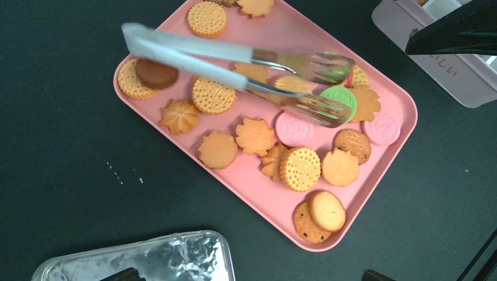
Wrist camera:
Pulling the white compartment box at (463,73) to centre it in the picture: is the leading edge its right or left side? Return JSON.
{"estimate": "left"}

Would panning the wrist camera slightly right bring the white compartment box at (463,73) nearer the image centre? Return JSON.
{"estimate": "yes"}

